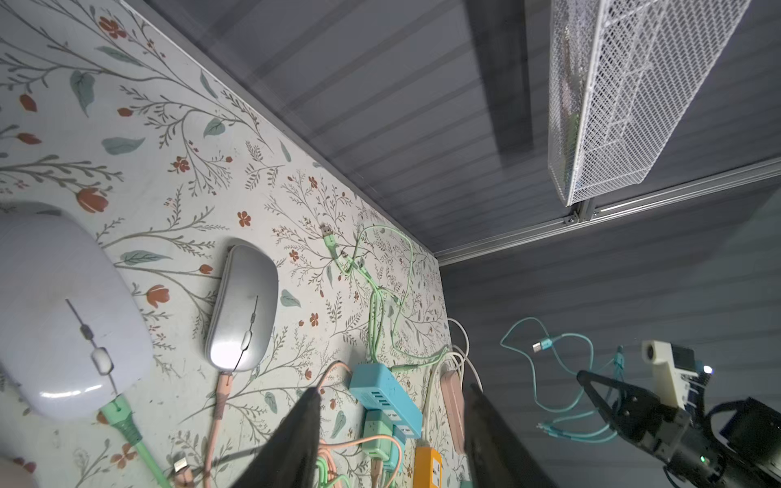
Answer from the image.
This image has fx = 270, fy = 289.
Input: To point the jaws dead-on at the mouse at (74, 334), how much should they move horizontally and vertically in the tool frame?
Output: It's 17.8 cm left and 2.4 cm down.
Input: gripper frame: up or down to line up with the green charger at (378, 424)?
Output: You'd move down.
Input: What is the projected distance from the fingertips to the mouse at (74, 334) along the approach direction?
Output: Still 5.3 cm.
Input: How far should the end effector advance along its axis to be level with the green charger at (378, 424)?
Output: 16.4 cm along the approach axis.
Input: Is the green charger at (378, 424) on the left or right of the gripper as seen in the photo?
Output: I'm going with left.
